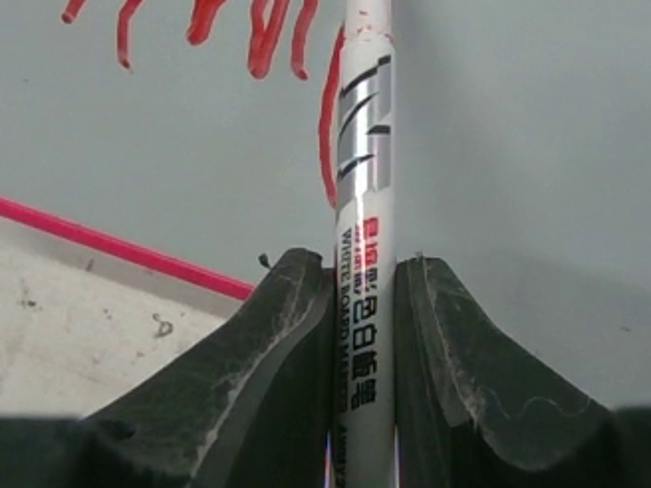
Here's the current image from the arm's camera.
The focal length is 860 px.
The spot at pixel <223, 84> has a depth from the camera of 0.196 meters.
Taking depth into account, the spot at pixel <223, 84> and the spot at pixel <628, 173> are 0.092 meters apart.
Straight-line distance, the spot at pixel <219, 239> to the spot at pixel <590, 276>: 0.093 meters.
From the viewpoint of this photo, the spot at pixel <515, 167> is 0.185 meters away.
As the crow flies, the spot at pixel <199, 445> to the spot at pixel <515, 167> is 0.129 meters.
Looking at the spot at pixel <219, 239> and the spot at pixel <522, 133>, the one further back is the spot at pixel <219, 239>.
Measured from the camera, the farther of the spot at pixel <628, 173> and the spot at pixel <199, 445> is the spot at pixel <628, 173>.
